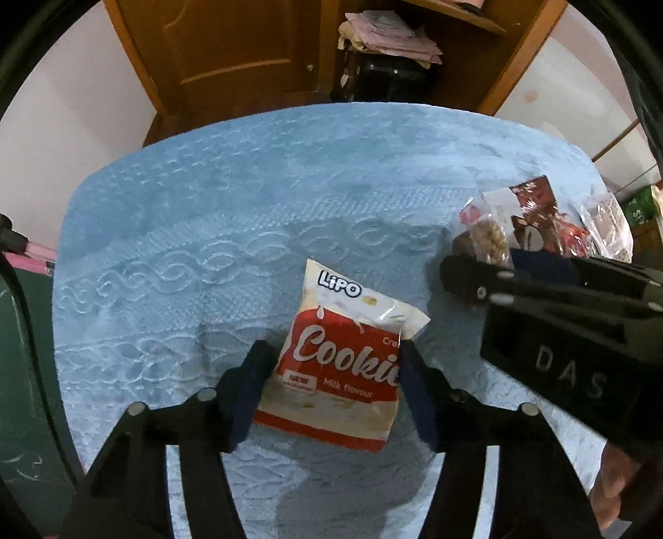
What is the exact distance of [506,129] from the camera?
0.544 ft

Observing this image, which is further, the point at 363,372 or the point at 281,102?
the point at 281,102

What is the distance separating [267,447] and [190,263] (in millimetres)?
104

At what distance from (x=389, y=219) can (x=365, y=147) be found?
0.174 ft

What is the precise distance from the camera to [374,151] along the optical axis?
144 mm

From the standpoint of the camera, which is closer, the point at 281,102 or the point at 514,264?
the point at 514,264

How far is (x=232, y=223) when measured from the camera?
0.129m

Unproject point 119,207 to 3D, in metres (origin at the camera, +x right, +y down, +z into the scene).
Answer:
(-0.147, -0.052, 0.127)

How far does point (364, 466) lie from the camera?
106mm

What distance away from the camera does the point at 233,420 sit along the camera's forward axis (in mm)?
67

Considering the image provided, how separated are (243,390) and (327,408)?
0.041 meters

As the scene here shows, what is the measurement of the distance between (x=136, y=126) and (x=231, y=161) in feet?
3.902

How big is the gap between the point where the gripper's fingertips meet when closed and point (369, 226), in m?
0.067

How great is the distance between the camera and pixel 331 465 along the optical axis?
105 millimetres

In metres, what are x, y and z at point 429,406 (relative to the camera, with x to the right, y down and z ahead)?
(0.033, 0.042, 0.073)

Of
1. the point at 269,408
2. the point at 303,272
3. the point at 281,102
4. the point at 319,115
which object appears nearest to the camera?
the point at 269,408

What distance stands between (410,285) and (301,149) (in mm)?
103

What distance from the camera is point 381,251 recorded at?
5.11 inches

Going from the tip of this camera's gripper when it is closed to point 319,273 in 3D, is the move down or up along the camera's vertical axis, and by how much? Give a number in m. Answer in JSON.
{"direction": "up", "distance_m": 0.038}

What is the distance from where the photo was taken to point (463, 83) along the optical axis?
0.487 metres

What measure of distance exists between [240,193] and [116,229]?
9.5 cm

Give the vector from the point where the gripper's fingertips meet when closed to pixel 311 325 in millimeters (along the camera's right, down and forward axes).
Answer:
(-7, -16, -23)

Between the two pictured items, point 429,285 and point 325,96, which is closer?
point 429,285

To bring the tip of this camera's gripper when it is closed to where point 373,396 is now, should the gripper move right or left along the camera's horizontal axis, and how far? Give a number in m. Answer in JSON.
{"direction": "right", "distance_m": 0.020}

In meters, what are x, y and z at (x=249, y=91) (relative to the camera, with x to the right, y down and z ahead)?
(-0.385, -0.910, 0.932)

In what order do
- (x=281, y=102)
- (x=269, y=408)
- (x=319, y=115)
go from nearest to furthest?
(x=269, y=408), (x=319, y=115), (x=281, y=102)

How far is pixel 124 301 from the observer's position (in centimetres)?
11.5
